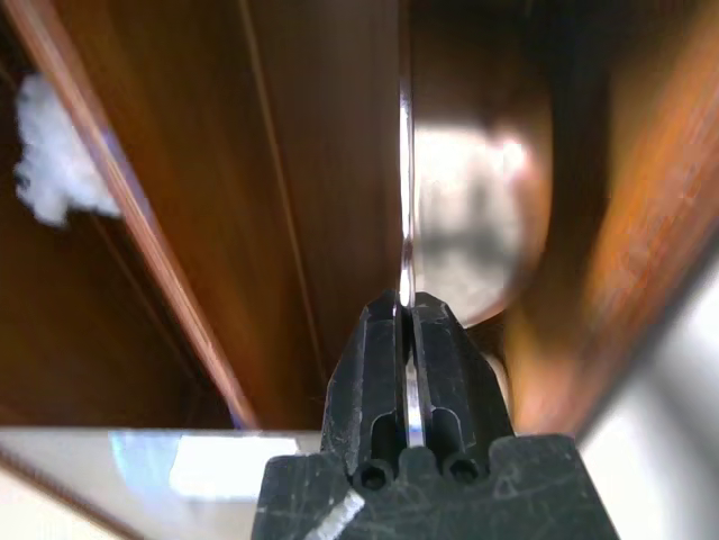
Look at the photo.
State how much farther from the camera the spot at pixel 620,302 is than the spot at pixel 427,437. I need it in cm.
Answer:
5.8
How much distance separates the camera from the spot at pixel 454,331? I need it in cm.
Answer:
8.7
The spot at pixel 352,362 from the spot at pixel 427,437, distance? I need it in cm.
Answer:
2.0
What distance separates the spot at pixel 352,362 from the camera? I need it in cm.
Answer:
8.5
